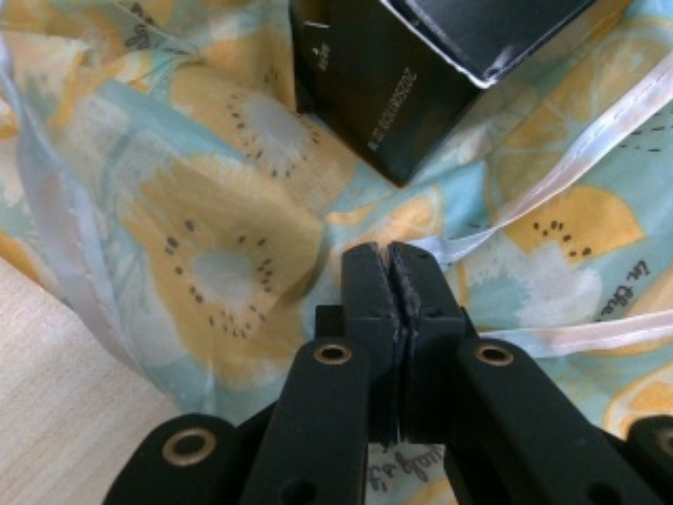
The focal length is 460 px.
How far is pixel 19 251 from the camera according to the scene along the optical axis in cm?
9.9

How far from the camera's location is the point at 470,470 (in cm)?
6.7

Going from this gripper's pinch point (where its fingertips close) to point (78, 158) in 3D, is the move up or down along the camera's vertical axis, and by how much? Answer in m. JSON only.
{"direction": "up", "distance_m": 0.025}

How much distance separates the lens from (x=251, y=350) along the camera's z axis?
88mm

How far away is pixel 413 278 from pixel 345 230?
20 mm

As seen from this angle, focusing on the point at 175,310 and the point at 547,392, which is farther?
the point at 175,310

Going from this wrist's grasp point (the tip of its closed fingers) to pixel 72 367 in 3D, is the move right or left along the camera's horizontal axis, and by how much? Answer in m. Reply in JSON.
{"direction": "left", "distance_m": 0.076}

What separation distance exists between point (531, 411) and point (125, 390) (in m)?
0.095

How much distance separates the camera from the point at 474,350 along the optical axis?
69mm

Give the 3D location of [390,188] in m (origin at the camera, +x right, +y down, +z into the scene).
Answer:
(0.012, -0.014, 0.101)

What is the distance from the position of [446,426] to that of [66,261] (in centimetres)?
7.6

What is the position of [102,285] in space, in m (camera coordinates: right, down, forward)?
(-0.044, 0.006, 0.086)

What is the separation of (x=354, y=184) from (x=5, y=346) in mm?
93

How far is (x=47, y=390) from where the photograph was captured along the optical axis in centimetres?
11.1

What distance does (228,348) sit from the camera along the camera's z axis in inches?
3.44

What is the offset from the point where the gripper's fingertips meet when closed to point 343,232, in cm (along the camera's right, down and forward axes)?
(-1.0, -1.2, -1.8)

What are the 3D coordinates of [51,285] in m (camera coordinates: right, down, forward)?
(-0.069, 0.008, 0.111)

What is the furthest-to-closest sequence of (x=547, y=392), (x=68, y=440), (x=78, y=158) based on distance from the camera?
(x=68, y=440) → (x=78, y=158) → (x=547, y=392)

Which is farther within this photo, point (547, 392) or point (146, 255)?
point (146, 255)

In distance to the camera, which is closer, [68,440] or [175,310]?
[175,310]

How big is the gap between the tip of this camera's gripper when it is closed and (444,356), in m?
0.041

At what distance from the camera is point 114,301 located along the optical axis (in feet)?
0.280

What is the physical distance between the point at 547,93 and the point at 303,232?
0.079 metres

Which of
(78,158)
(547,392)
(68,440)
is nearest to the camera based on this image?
(547,392)

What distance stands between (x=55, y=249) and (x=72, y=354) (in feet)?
0.123

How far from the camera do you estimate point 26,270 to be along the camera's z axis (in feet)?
0.364

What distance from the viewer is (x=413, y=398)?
7.6 cm
